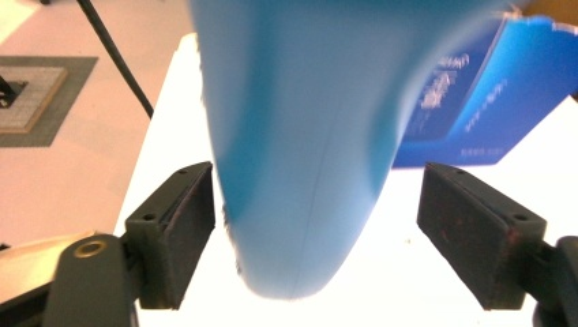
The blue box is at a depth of 23.2 centimeters.
